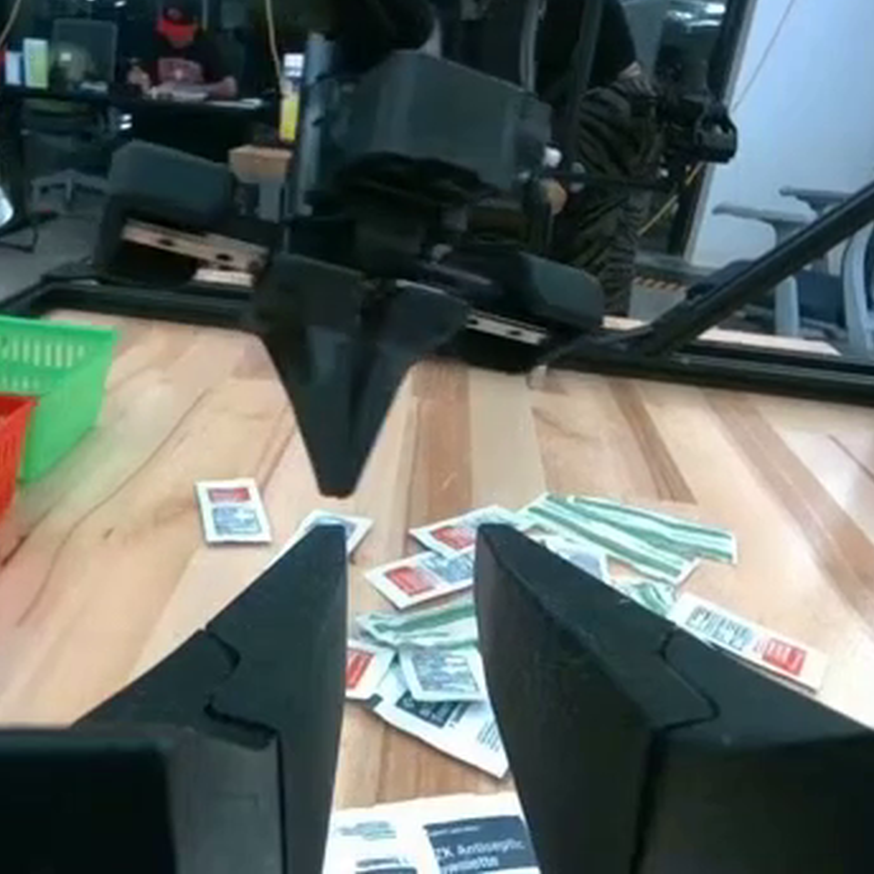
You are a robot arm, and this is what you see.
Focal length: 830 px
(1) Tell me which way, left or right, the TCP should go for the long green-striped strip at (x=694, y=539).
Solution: Right.
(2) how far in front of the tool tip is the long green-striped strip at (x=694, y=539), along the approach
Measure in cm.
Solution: 29.3 centimetres.
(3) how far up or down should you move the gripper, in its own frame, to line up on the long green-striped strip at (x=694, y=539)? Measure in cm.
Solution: Down by 15.1 centimetres.
